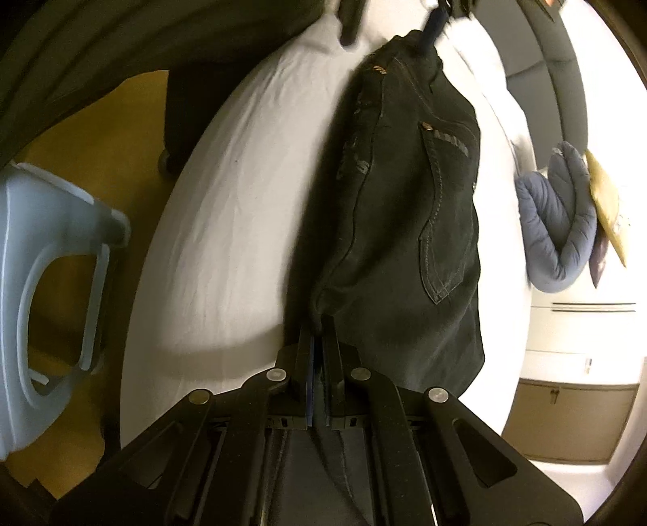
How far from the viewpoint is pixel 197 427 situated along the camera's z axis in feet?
0.174

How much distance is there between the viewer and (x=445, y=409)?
6.0cm

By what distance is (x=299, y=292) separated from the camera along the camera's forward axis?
12.0 cm

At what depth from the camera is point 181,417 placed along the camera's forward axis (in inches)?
2.15

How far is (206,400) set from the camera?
6.4 centimetres

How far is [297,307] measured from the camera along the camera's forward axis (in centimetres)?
12.0

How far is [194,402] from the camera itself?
6.2 centimetres

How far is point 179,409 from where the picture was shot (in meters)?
0.057
